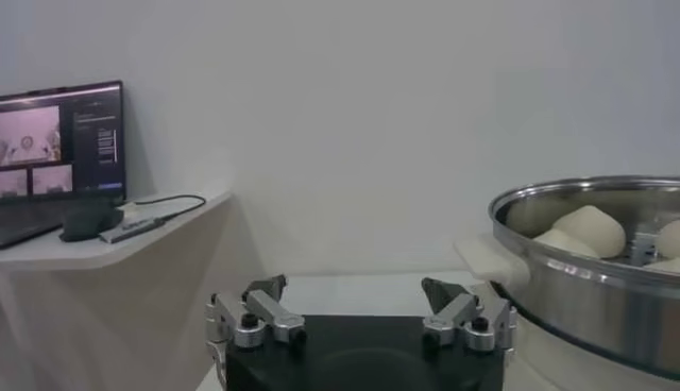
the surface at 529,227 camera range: 42.5 cm
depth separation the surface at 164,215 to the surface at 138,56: 17.5 cm
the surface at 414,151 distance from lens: 67.0 cm
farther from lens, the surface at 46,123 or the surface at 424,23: The surface at 46,123
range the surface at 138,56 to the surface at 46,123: 26.1 cm
